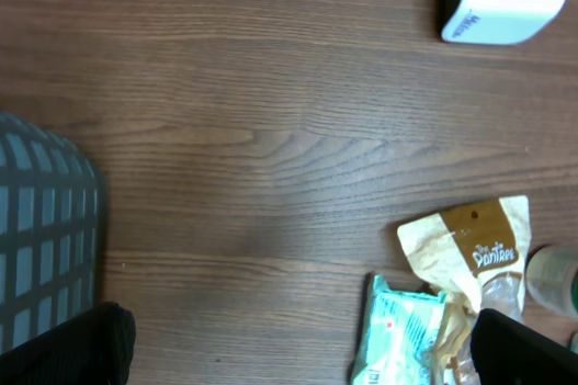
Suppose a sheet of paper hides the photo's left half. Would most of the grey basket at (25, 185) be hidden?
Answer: yes
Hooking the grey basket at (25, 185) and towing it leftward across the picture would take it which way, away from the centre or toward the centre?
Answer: away from the centre
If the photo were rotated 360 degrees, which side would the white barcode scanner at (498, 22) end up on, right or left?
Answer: right
